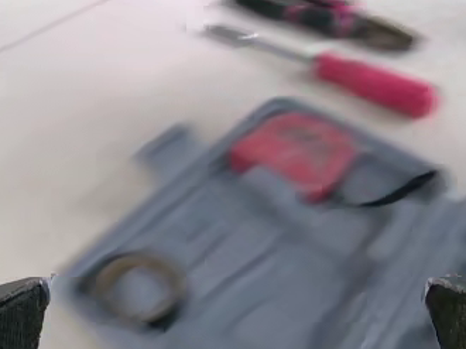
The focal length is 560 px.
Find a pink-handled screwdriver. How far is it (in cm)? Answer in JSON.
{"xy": [379, 85], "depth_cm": 38.1}
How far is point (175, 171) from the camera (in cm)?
29.4
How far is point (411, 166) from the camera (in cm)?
31.8
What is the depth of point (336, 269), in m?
0.280
